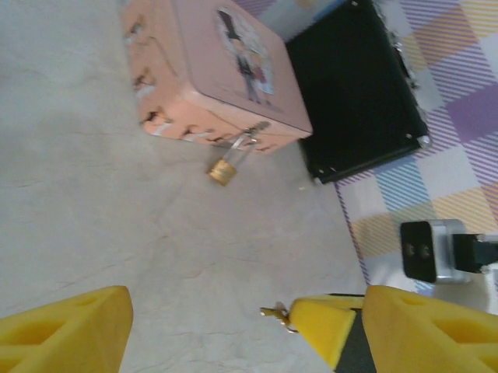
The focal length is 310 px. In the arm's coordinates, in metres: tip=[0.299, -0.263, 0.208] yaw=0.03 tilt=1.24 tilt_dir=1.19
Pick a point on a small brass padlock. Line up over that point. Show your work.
Small brass padlock: pixel (223, 170)
Going straight down, the gripper lands at: (26, 349)
Offset right in the picture ≈ 0.138 m
Offset up in the picture ≈ 0.204 m
Picture right, in the arm's axes = (cos(yaw), sin(yaw)) = (cos(0.03), sin(0.03)) = (1.000, 0.030)
Picture up, in the arm's axes = (-sin(yaw), cos(yaw)) = (-0.030, 1.000)
Move = offset right * picture right + offset up * picture up = 0.138 * (1.000, 0.030) + 0.204 * (-0.030, 1.000) = (0.132, 0.208) m
New position = tip + move = (0.299, -0.263) + (0.132, 0.208) = (0.431, -0.055) m
Length of the move = sqrt(0.132^2 + 0.208^2) = 0.246 m
Already lined up (within 0.02 m)? 0.246 >= 0.02, so no
